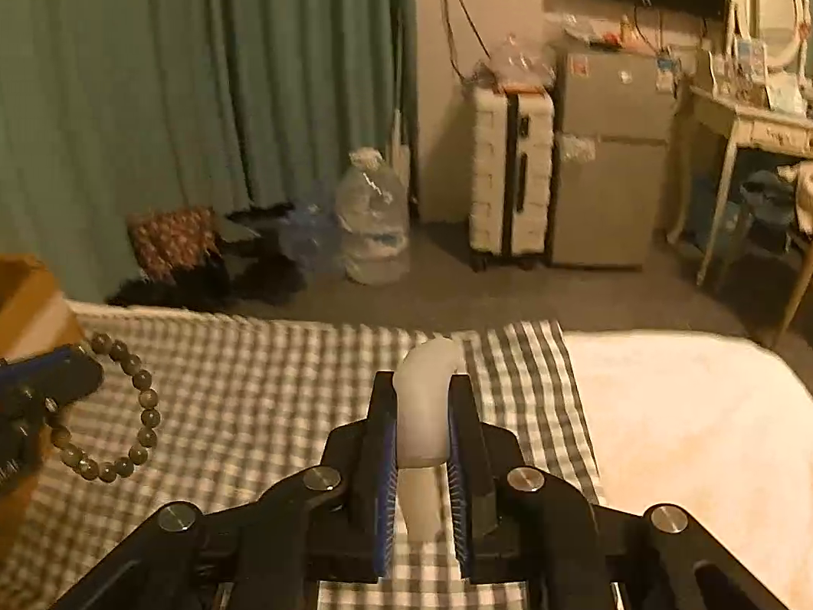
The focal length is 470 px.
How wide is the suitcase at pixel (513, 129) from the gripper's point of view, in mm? Approx. 260 mm.
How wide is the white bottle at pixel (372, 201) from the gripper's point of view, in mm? Approx. 228 mm.
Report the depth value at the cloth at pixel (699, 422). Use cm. Approx. 35.6 cm.
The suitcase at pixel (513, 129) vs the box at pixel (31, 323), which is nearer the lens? The box.
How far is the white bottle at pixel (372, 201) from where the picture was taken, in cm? Approx. 147.9 cm.
